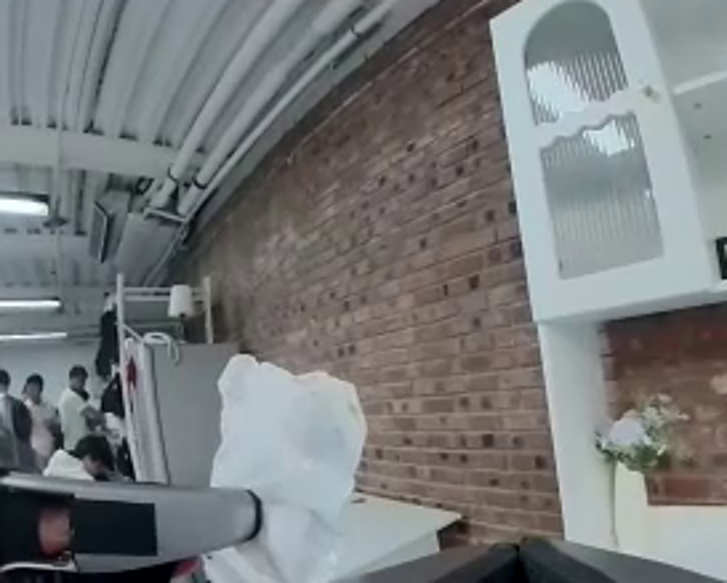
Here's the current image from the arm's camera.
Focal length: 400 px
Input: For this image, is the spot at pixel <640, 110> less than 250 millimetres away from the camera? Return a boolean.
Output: False
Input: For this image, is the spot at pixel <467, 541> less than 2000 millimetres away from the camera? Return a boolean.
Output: True
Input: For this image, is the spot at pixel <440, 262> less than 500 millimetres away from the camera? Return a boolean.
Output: False
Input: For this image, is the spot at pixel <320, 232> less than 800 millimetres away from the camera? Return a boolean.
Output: False
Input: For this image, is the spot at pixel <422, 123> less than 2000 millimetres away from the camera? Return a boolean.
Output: True
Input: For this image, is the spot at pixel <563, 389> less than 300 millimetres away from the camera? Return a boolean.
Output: False
